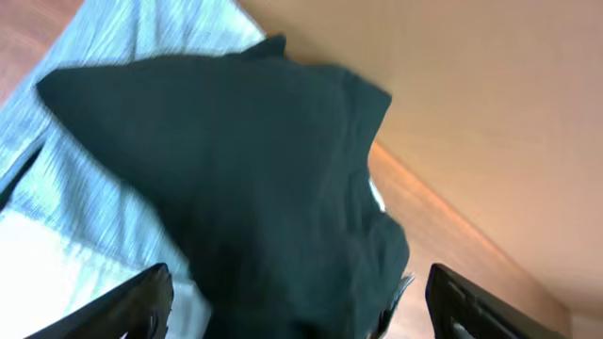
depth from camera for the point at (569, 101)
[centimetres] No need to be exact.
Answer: approx. 25 centimetres
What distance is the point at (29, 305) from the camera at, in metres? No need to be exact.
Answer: approx. 0.17 metres
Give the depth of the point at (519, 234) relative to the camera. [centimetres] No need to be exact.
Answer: approx. 53 centimetres
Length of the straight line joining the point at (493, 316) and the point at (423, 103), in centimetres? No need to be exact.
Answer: approx. 28 centimetres
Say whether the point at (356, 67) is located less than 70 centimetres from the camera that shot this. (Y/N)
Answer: Y
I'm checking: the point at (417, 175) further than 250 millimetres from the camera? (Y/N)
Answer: Y
